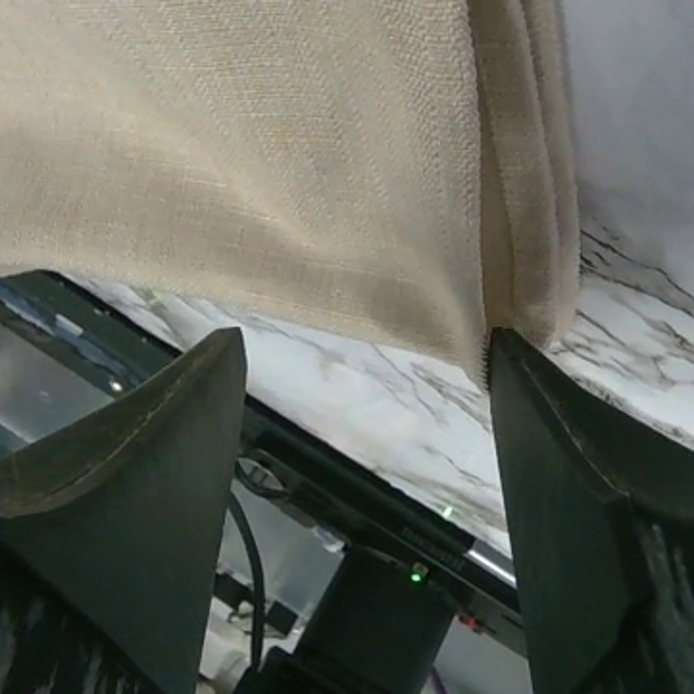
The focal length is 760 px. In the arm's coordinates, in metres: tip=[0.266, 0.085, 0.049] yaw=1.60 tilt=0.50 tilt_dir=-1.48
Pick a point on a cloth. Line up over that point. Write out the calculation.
Cloth: at (204, 39)
Spot straight below the gripper: (417, 262)
Error right in the picture ≈ -0.050 m
Error up in the picture ≈ 0.038 m
Picture right, in the arm's axes = (cos(yaw), sin(yaw)) = (cos(1.60), sin(1.60)) = (-0.029, 1.000)
Picture up, in the arm's axes = (-sin(yaw), cos(yaw)) = (-1.000, -0.029)
Move = error right × picture right + error up × picture up = -0.050 × (-0.029, 1.000) + 0.038 × (-1.000, -0.029) = (-0.037, -0.051) m
Target = tip + move = (0.266, 0.085) + (-0.037, -0.051) = (0.229, 0.034) m
Length of the move = √((-0.037)² + (-0.051)²) = 0.063 m
Already lined up (within 0.02 m)? 0.063 ≥ 0.02, so no
